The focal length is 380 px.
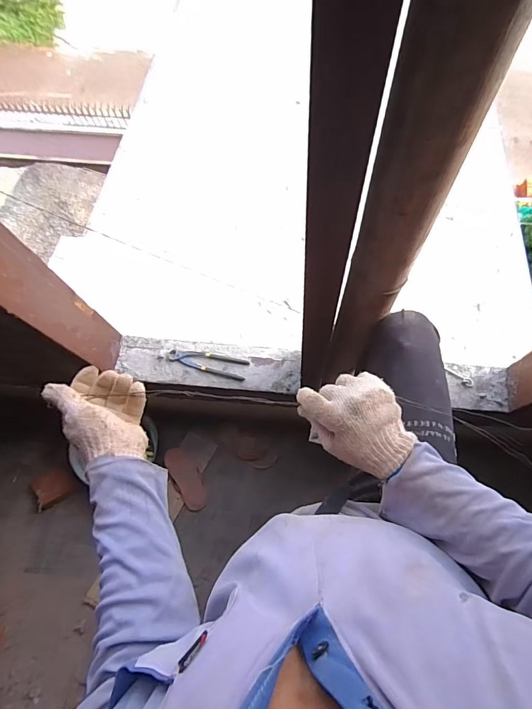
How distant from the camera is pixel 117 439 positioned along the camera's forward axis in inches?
17.54

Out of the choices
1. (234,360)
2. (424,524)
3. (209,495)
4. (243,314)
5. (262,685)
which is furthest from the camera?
(243,314)

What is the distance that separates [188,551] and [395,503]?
1.052 metres

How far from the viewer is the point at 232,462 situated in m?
1.392

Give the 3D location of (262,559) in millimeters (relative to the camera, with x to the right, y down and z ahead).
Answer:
(-2, 193, 345)

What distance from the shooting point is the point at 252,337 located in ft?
8.303

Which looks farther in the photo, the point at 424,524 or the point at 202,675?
the point at 424,524

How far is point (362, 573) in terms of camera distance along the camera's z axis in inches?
10.56

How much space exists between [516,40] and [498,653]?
0.364 m

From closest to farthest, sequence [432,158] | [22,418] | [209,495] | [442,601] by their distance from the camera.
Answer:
[442,601]
[432,158]
[209,495]
[22,418]

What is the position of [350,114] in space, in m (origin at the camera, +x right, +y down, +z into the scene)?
(0.062, -0.169, 0.279)

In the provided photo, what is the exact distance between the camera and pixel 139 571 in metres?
0.385

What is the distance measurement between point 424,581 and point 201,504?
1.188 meters

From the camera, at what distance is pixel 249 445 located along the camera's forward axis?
139.9 cm

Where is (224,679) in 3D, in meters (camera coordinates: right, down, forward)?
(-0.023, 0.185, 0.207)

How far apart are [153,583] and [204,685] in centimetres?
19.5

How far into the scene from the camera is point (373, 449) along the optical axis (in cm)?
40.8

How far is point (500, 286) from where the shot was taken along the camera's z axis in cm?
246.1

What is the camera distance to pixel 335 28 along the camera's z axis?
23.0cm

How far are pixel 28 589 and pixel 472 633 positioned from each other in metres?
1.546

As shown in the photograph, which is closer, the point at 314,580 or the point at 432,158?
the point at 314,580

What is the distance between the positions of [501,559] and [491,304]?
7.930 feet
